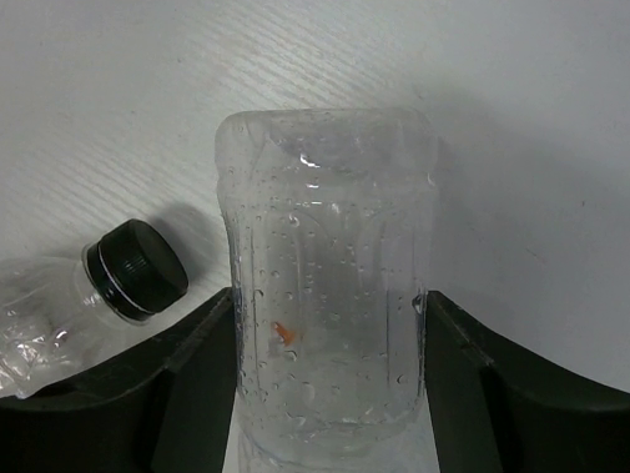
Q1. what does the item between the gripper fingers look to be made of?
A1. clear plastic

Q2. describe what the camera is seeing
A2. Two dark gripper fingers are on either side of a clear plastic container with droplets on it, with a clear black-capped bottle lying to the left on a pale surface.

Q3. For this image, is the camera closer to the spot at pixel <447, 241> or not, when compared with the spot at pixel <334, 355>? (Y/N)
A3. N.

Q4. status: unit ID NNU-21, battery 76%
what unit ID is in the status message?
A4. NNU-21

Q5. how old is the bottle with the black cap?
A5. Can't tell its age from the photo.

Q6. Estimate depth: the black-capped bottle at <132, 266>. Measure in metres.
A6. 0.156 m.

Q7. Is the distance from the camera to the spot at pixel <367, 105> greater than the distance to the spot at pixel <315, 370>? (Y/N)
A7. Y.

